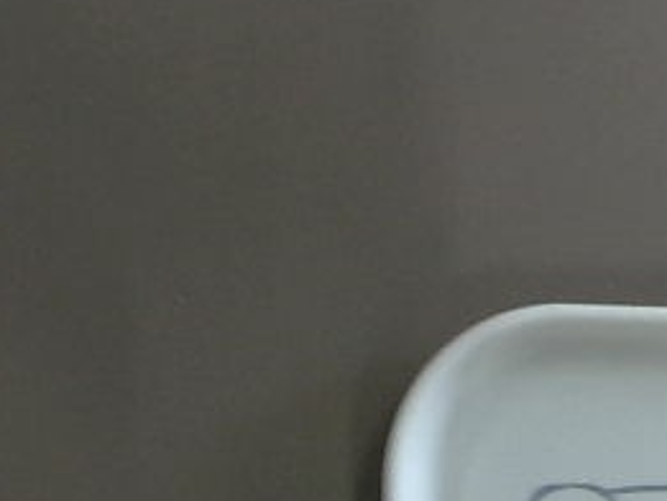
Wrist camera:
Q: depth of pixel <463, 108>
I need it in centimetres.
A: The camera is 24.9 cm from pixel <463, 108>.
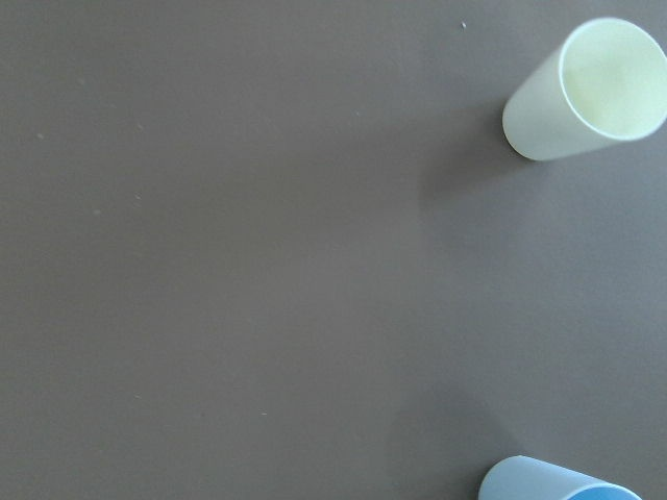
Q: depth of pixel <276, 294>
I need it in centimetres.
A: The camera is 31.6 cm from pixel <276, 294>.
